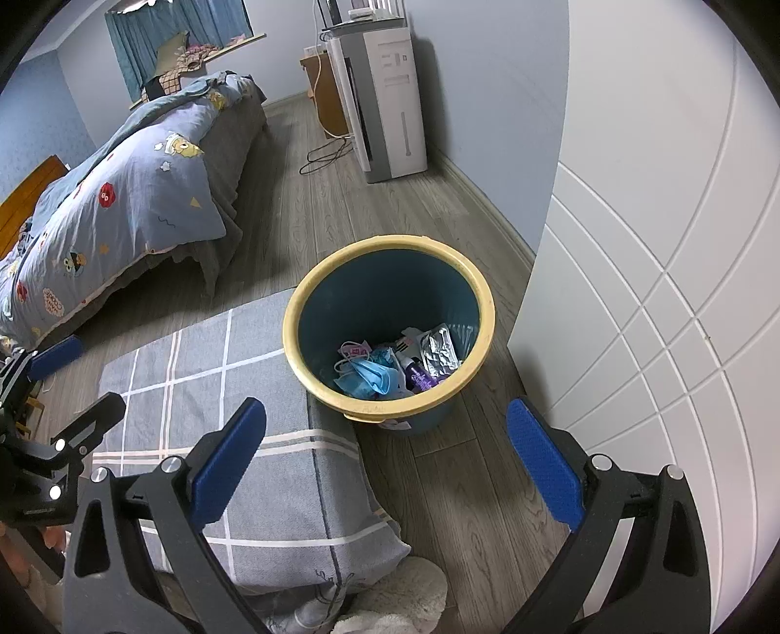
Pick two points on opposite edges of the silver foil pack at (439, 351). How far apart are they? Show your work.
Physical size ≈ 6.1 cm
Edge pixels: (421, 358), (454, 347)
Size in pixels = √((454 - 421)² + (358 - 347)²) = 35 px
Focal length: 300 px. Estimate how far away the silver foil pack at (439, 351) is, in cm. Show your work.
Distance = focal length · physical size / size in pixels = 300 · 6.1 / 35 = 52.3 cm
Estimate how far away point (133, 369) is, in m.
0.419
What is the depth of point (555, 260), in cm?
32.3
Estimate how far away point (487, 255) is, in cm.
73.6
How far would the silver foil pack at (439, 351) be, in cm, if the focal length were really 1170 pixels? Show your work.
Distance = focal length · physical size / size in pixels = 1170 · 6.1 / 35 = 203.9 cm
